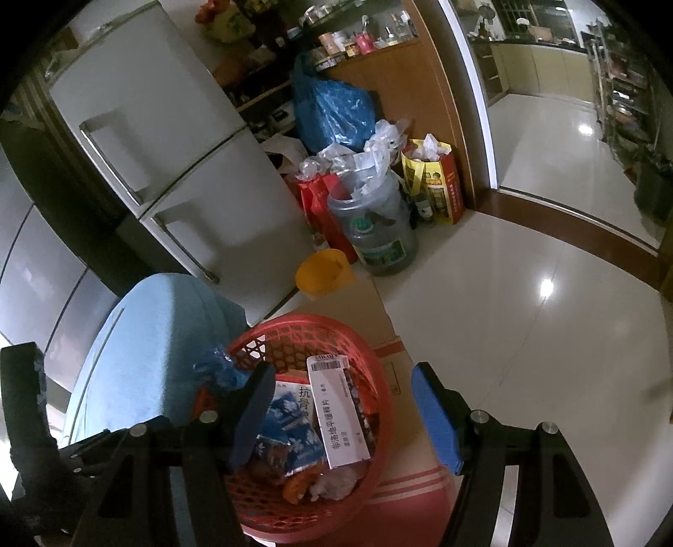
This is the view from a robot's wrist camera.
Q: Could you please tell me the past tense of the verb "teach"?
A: It is "taught".
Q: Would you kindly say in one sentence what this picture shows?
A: It shows a gripper above a red basket of packaged items in a home, with a refrigerator and a cluster of bags in the background.
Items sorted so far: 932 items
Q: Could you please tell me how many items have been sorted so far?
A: So far, 932 items have been sorted.
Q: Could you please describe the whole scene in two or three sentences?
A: A black gripper with blue pads reaches toward a red plastic basket filled with assorted packages, next to something covered in light blue fabric. Behind it are a two-door refrigerator, several bags and plastic containers, and cluttered shelves. A doorway on the right opens onto another room with cabinets and a rack.
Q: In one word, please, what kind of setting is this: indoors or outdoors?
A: Indoors
Q: camera to the spot at 126,369 distance pls
A: Looking through the camera, the spot at 126,369 is about 0.32 m away.
Q: Which sits in front relative to the camera, the cardboard box @ 404,467 or the light blue cushioned seat @ 156,354?
A: Comparing the cardboard box @ 404,467 with the light blue cushioned seat @ 156,354, the nearer to the camera is the cardboard box.
Q: Report the depth value at the white fridge @ 168,168.
A: The camera's distance to the white fridge @ 168,168 comes out to 0.64 m.
Q: For the log: distance between the cardboard box @ 404,467 and the light blue cushioned seat @ 156,354?
A: distance from the cardboard box @ 404,467 to the light blue cushioned seat @ 156,354 is roughly 0.35 m
